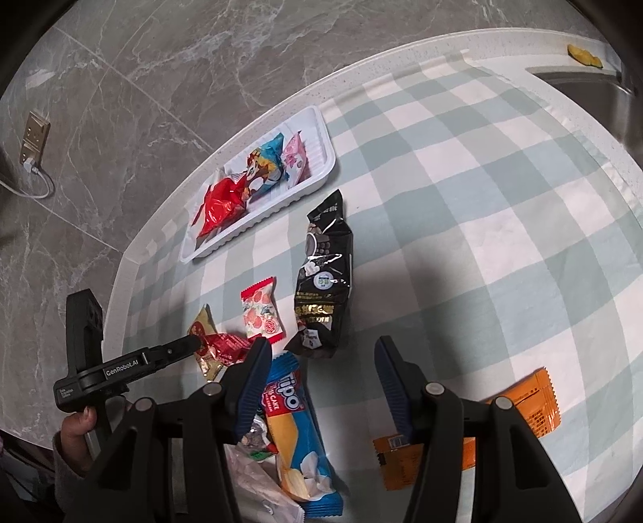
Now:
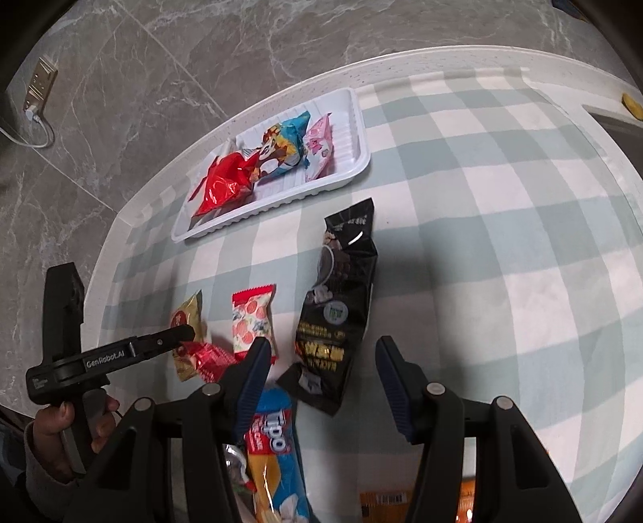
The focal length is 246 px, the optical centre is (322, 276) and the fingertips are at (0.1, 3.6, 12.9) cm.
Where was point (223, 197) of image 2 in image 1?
[222, 215]
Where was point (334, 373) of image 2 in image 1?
[328, 324]
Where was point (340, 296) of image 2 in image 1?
[325, 268]
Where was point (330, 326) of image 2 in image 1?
[321, 291]
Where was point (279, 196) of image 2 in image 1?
[268, 205]
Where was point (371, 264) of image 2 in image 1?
[347, 240]
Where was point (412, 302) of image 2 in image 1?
[386, 262]
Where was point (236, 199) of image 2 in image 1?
[232, 216]
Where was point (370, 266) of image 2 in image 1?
[347, 241]
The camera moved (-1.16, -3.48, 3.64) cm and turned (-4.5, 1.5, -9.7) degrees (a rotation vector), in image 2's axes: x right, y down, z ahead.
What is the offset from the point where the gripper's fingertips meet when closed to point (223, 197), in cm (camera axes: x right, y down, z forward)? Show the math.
Same point in image 1: (222, 215)
Lens distortion: small
With the camera's turn undone = (222, 215) rotated by (4.5, -1.5, 9.7) degrees = (226, 176)
Shift in y = 176 - 197 = -21 px
Pixels from centre = 176 - 276 = -100 px
Depth = (focal length × move down - pixels from centre × move ahead) / shift = (246 × (-3.48) - (-100) × 3.64) / (-21) = (-856.08 - (-364)) / (-21) = -492.08 / (-21) = 23.4 cm
Right of the camera ≈ -10.4 cm
Down from the camera ≈ -8.3 cm
From the fingertips = (right, down, depth) - fingertips = (-10.4, -8.3, 23.4) - (0.1, 3.6, 12.9) = (-10.5, -11.9, 10.5) cm
Between the fingers? no
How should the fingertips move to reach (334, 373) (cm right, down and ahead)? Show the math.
Same point in image 1: (328, 324)
Lens distortion: small
With the camera's turn undone = (328, 324) rotated by (4.5, -1.5, 9.7) degrees = (315, 304)
Shift in y = 304 - 373 = -69 px
Pixels from centre = 304 - 276 = 28 px
Depth = (focal length × move down - pixels from centre × move ahead) / shift = (246 × (-3.48) - 28 × 3.64) / (-69) = (-856.08 - 101.92) / (-69) = -958 / (-69) = 13.9 cm
Right of the camera ≈ 0.7 cm
Down from the camera ≈ 5.7 cm
From the fingertips = (right, down, depth) - fingertips = (0.7, 5.7, 13.9) - (0.1, 3.6, 12.9) = (0.6, 2.1, 1.0) cm
Between the fingers? no
